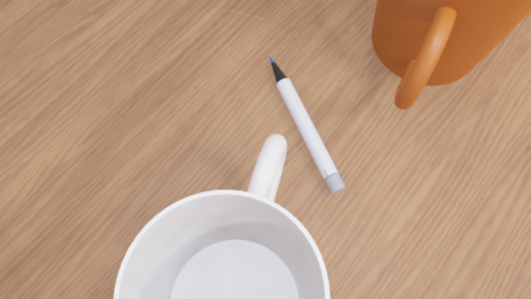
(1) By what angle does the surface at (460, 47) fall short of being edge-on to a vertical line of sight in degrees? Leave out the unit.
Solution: 5
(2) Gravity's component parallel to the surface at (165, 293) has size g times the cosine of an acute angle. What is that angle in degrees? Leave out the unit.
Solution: 7
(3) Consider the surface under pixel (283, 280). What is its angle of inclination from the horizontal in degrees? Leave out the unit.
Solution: 0
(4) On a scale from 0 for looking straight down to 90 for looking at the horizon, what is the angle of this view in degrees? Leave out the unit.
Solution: 22
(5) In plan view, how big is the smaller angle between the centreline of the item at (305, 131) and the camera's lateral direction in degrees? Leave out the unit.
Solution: 67
